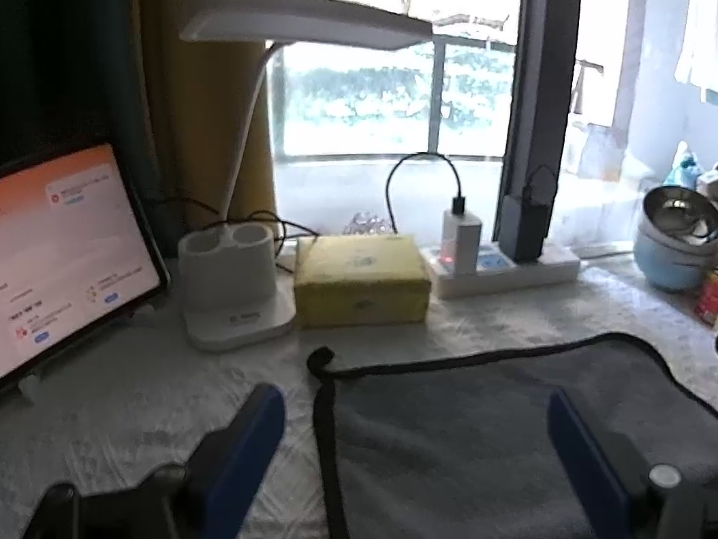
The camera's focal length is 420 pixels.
to bring the yellow box @ (353, 278) to the grey towel @ (447, 490), closer to camera or farther from camera?
(a) closer
(b) farther
Answer:
a
From the camera's view, does the tablet sit to the right or to the left of the power strip?
(a) left
(b) right
Answer:
a
If the robot picked up the grey towel @ (447, 490) and carried it to the power strip, would that object end up farther from the camera or closer to it than where it started?
(a) farther
(b) closer
Answer:
a
The power strip: which way does the yellow box @ (353, 278) have to move to get there, right or left?
(a) right
(b) left
Answer:
a
Is the yellow box @ (353, 278) less broad than 300 millimeters?
(a) Yes
(b) No
Answer:
a
So in this shot, is the grey towel @ (447, 490) right or left of the tablet?
(a) left
(b) right
Answer:
b
Toward the yellow box @ (353, 278) in the image: is the grey towel @ (447, 490) moved up or down?
(a) down
(b) up
Answer:
b
